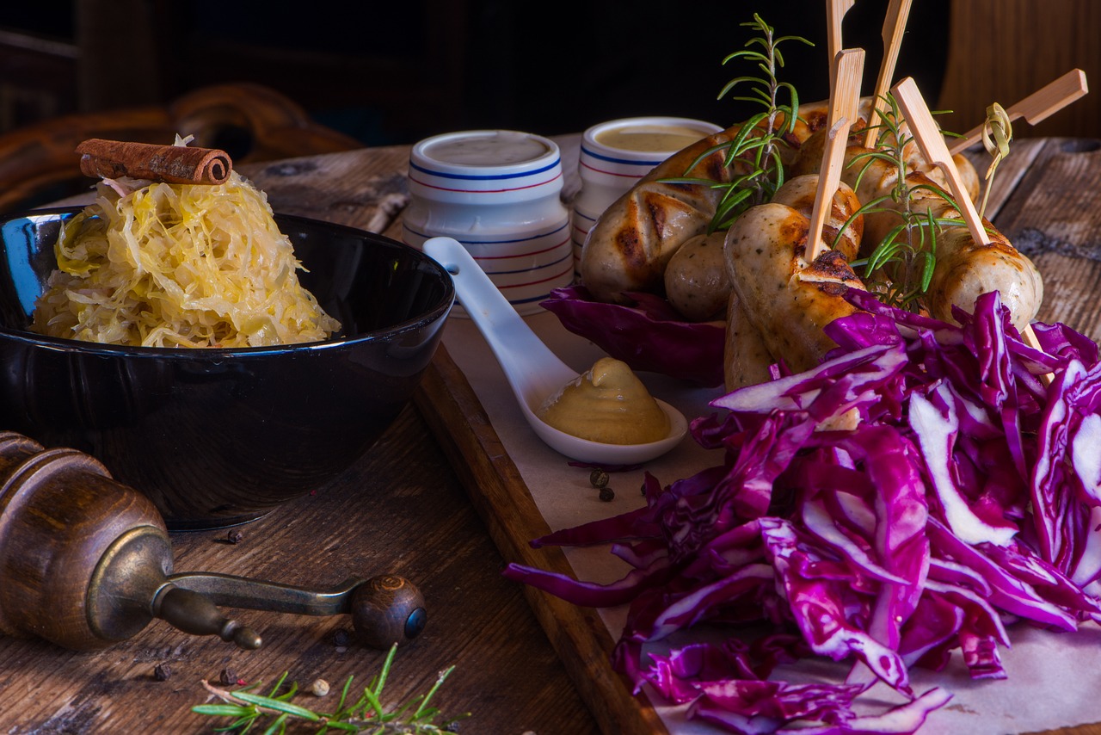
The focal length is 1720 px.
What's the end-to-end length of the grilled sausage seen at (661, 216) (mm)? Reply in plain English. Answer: The physical length of the grilled sausage seen at (661, 216) comes to roughly 120 mm.
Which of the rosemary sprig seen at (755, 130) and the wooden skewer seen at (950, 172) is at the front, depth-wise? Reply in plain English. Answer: Of the rosemary sprig seen at (755, 130) and the wooden skewer seen at (950, 172), the one in front from the camera's view is the wooden skewer.
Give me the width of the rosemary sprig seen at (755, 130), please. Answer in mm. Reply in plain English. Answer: The width across the rosemary sprig seen at (755, 130) works out to 32 mm.
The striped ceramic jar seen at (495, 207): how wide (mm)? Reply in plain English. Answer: A gripper closing on the striped ceramic jar seen at (495, 207) needs an opening of about 81 mm.
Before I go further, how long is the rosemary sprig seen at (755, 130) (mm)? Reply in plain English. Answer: Physically, the rosemary sprig seen at (755, 130) is about 87 mm in length.
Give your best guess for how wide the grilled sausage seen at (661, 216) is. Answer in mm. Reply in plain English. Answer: The grilled sausage seen at (661, 216) is approximately 32 mm in width.
